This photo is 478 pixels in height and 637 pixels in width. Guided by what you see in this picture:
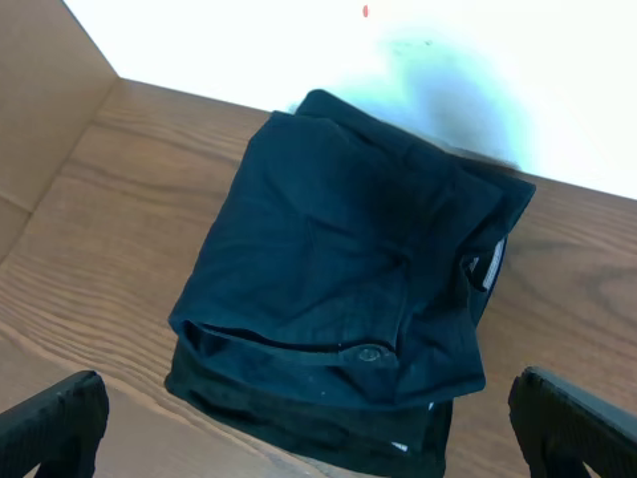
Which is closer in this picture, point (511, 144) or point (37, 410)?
point (37, 410)

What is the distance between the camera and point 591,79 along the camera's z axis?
1.066ft

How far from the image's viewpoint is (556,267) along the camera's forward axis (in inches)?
16.64

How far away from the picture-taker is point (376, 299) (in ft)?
1.129

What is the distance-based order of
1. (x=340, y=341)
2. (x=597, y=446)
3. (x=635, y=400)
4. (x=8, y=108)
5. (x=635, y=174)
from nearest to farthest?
(x=597, y=446)
(x=340, y=341)
(x=635, y=400)
(x=635, y=174)
(x=8, y=108)

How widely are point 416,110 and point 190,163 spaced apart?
269 mm

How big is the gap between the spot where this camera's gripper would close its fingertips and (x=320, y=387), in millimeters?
263

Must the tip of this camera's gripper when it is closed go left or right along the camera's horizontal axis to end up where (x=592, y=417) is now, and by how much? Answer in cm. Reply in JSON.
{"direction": "right", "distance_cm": 4.8}

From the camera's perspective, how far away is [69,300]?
0.468 metres

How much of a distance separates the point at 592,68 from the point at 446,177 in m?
0.135

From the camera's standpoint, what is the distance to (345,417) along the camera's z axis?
354 millimetres

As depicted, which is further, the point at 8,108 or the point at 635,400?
the point at 8,108

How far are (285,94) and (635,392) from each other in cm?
44.3

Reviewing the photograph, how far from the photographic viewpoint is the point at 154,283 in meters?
0.464

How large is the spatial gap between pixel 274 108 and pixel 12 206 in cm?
32.4

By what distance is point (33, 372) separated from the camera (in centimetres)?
44.1

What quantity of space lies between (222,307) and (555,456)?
0.304 metres

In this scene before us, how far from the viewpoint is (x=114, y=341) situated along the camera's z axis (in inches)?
17.49

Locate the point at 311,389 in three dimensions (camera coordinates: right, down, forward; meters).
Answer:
(-0.006, 0.121, 0.346)

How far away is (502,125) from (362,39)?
0.502ft

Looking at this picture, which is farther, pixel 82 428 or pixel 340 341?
pixel 340 341

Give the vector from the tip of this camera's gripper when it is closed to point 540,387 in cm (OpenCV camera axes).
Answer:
(4.7, -0.5, -1.0)

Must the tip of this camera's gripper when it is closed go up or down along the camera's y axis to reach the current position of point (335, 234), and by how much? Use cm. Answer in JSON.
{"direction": "up", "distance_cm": 3.8}

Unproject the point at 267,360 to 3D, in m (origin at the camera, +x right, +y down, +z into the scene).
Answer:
(-0.042, 0.099, 0.352)

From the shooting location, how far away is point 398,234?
0.376 meters

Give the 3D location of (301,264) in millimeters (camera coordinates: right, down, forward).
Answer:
(-14, 22, 368)

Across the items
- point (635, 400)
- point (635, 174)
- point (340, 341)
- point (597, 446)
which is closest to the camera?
point (597, 446)
